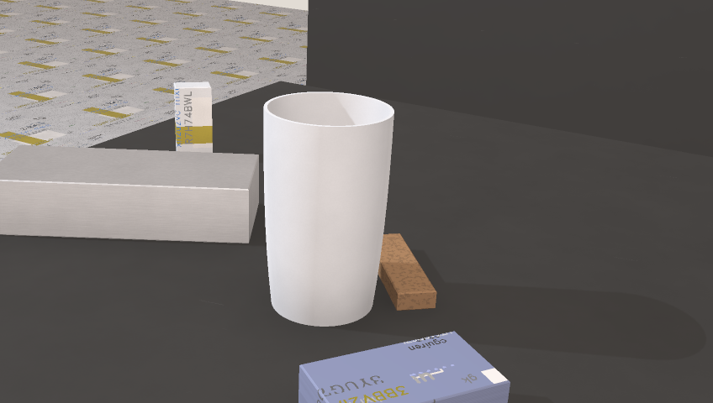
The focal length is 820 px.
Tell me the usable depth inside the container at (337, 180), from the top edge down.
12 cm.

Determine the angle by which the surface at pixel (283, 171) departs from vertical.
1 degree.

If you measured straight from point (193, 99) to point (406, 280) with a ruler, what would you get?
31 cm.

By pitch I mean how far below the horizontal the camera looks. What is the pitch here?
22 degrees.

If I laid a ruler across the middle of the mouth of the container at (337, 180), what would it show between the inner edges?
7 cm.

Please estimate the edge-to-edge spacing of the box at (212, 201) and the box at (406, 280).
8 cm.

